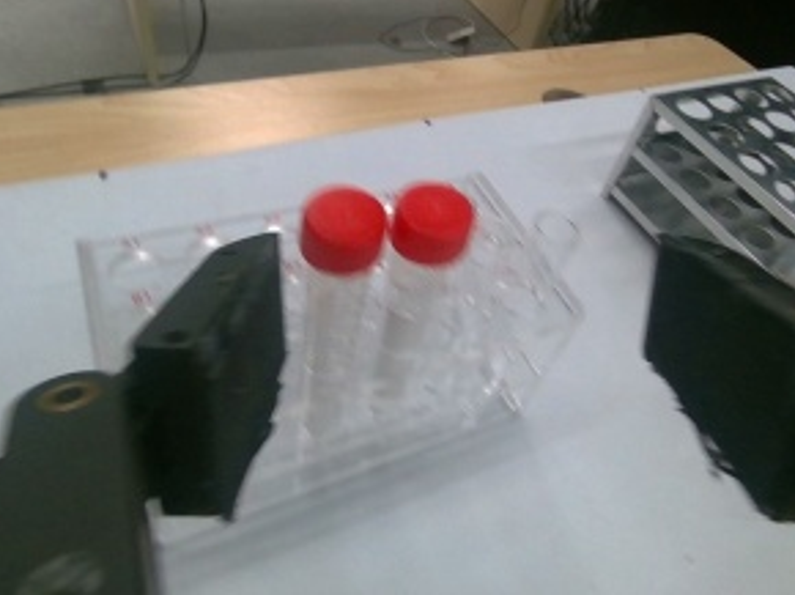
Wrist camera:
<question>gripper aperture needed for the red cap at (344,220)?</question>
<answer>~1.9 centimetres</answer>
